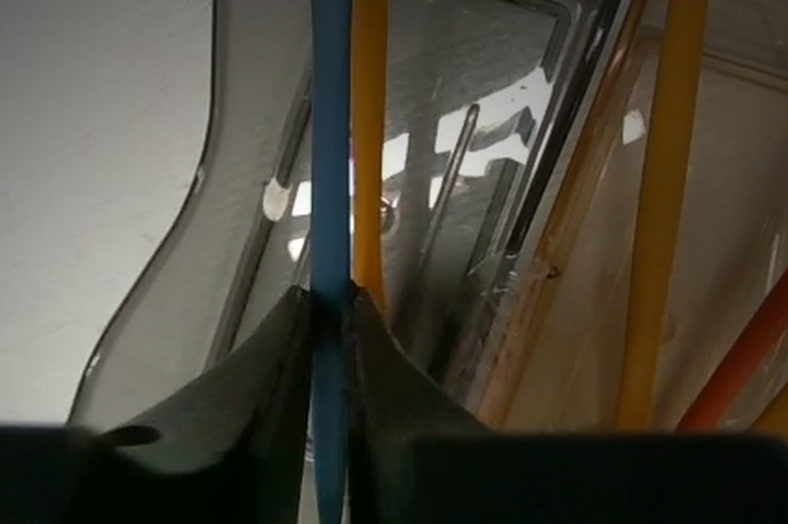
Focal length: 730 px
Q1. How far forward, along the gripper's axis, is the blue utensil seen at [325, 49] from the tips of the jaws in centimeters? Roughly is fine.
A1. 3

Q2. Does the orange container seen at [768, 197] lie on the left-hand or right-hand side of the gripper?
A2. right

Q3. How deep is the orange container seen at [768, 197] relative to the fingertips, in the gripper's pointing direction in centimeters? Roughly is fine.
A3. 4

